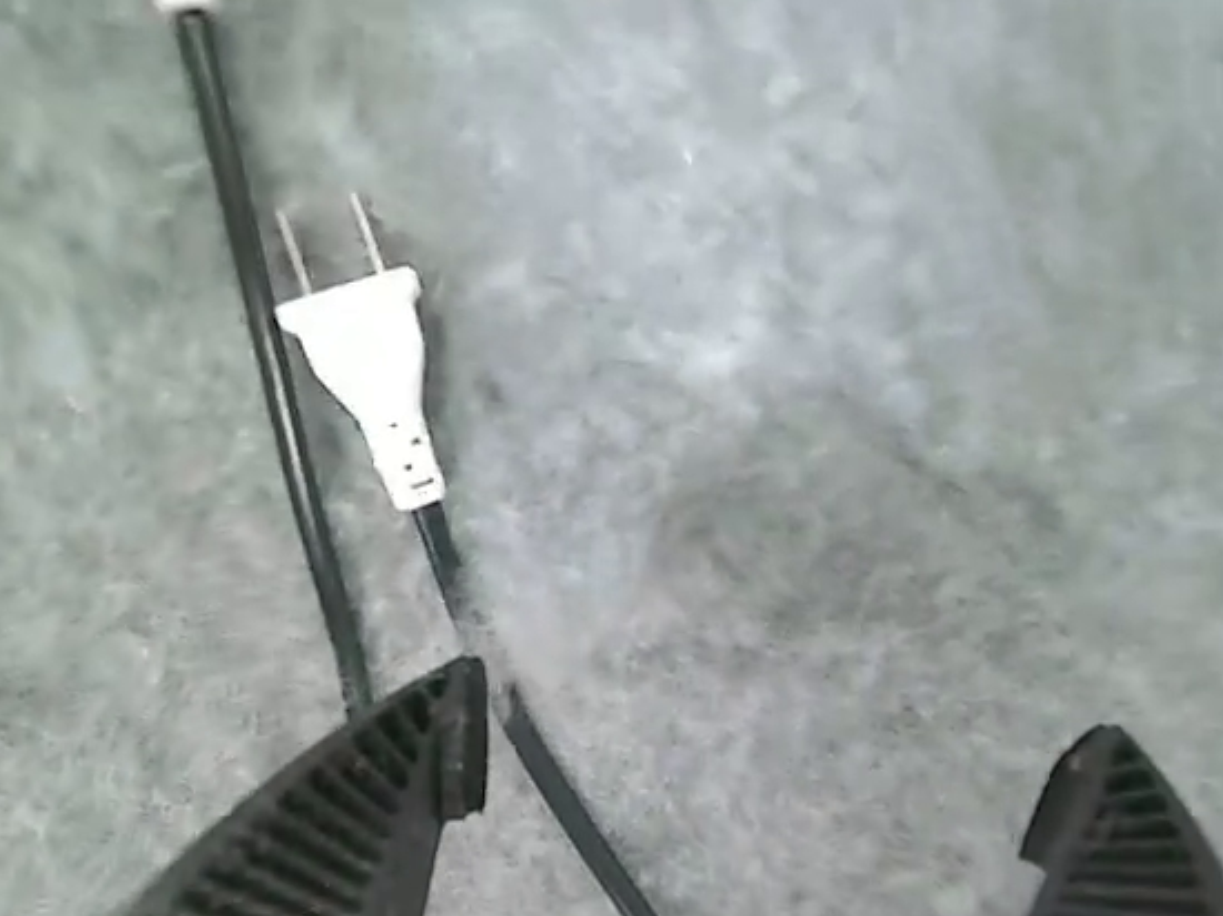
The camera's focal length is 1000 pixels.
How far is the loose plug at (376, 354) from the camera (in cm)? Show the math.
True size ~ 1.9 cm
Endpoints: (309, 363), (424, 348)
Size in the image = sqrt((424 - 309)**2 + (363 - 348)**2) = 116 px
Distance from the camera = focal length * true size / size in the image = 1000 * 1.9 / 116 = 16.4 cm
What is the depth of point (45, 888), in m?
0.182
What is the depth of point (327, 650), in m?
0.181
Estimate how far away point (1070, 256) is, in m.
0.185
